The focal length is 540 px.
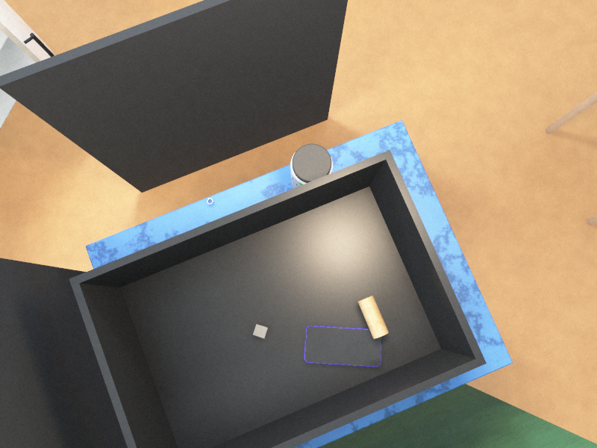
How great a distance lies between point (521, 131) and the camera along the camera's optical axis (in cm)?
207.3

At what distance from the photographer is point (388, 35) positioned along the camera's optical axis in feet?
6.991

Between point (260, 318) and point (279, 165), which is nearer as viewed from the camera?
point (260, 318)

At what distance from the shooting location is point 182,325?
3.669 ft

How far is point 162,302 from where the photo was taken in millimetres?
1125

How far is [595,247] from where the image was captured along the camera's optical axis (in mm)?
2007

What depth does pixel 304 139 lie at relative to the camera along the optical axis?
206.5 centimetres

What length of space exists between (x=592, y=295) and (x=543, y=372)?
34.3 centimetres

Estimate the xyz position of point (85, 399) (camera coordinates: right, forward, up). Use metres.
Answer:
(-0.454, 1.142, -0.373)

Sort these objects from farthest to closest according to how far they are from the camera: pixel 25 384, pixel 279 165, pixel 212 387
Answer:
pixel 279 165, pixel 212 387, pixel 25 384

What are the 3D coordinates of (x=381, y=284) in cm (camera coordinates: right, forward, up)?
(17.6, 113.3, -12.9)

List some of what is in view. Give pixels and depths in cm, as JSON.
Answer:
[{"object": "phone", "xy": [342, 346], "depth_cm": 110.5}, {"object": "cylinder", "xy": [373, 316], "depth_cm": 108.2}]

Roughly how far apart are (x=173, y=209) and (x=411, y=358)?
1.199m

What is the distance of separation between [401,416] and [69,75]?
1236mm

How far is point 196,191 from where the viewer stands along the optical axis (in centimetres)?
203.1

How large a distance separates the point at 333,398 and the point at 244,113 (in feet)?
3.143

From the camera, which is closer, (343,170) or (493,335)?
(343,170)

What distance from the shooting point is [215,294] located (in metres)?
1.128
